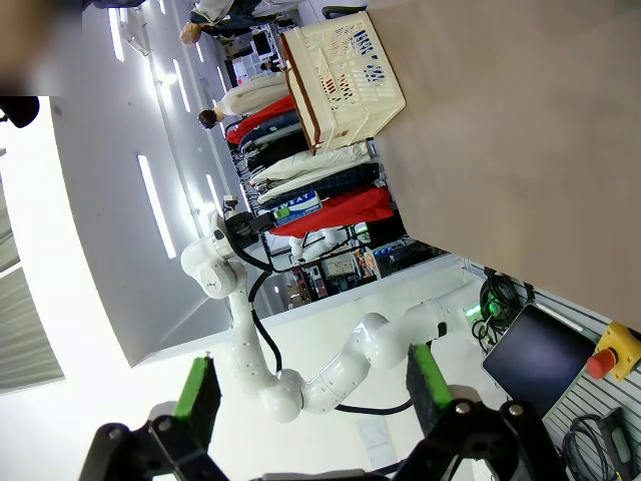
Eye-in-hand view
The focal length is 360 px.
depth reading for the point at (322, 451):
1.95 m
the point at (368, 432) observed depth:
1.95 m
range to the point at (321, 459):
1.95 m
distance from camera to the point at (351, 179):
2.09 m
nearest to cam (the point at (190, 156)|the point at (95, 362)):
the point at (95, 362)
